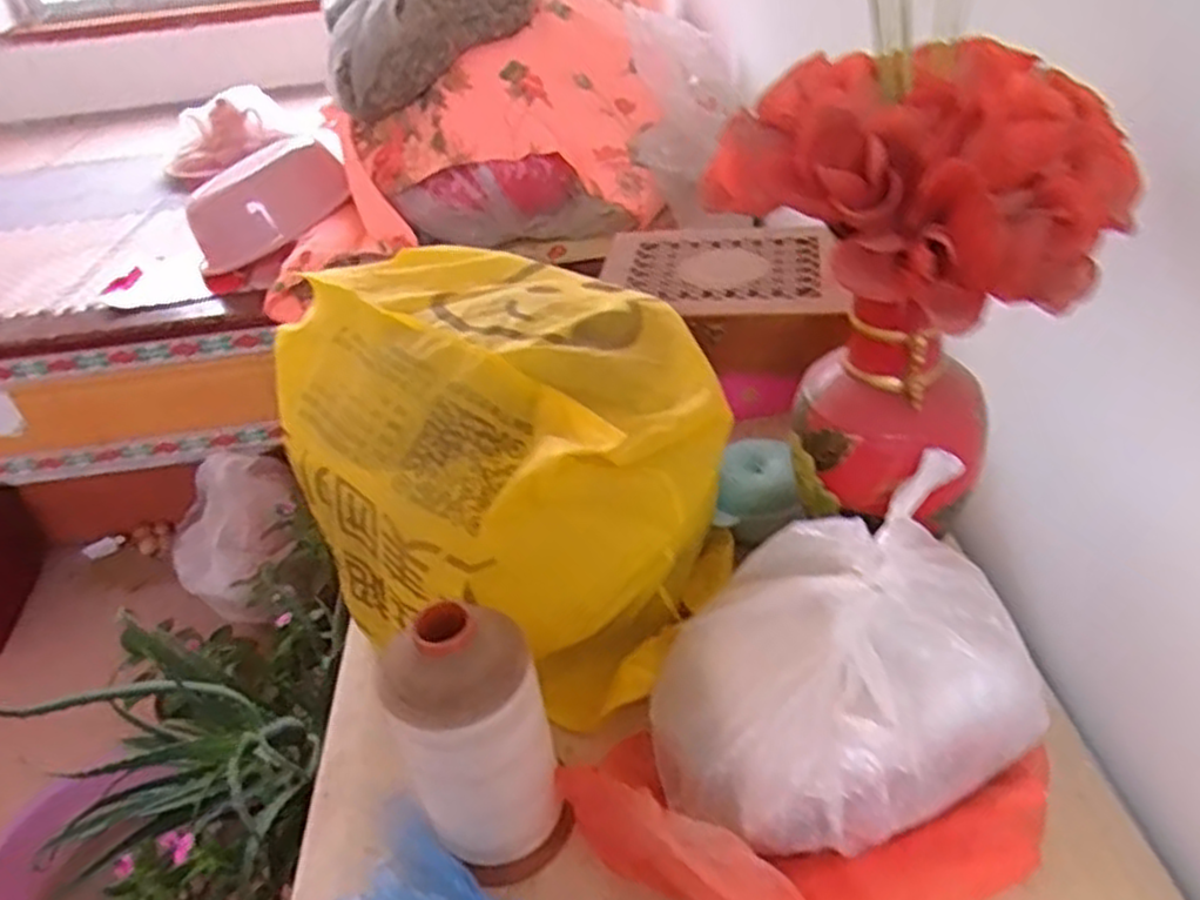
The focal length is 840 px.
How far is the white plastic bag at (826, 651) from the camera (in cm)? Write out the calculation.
Opposite edges: (660, 781), (1000, 598)
True size ≈ 26.5 cm
Size in the image = √((1000 - 660)² + (781 - 598)²) = 386 px
Depth = focal length · true size / size in the image = 840 · 26.5 / 386 = 57.7 cm
